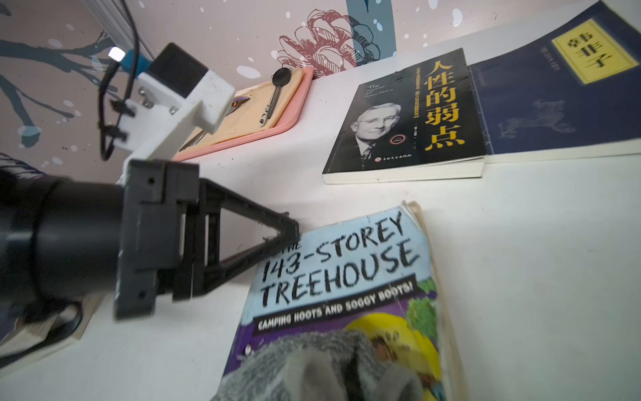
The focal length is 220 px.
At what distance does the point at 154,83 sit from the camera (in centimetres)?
13.3

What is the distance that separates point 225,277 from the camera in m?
0.141

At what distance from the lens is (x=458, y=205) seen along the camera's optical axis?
6.50 inches

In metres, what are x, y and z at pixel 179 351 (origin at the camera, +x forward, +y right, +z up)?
(0.177, -0.109, -0.111)

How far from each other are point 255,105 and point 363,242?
405mm

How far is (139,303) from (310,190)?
0.542ft

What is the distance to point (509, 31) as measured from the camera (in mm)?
299

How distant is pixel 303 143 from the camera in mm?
307

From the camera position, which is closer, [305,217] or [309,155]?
[305,217]

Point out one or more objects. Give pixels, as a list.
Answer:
- grey cloth [304,357]

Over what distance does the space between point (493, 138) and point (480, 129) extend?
0.011 m

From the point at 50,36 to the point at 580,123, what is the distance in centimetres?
85.9

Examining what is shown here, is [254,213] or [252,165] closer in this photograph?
[254,213]

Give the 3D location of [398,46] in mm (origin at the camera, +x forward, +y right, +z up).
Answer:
(413, 150, 264)

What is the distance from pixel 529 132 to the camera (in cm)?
16.9

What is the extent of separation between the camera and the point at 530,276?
121 millimetres

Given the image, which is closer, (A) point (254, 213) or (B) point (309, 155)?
(A) point (254, 213)

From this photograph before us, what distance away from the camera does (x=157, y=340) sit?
0.191 m
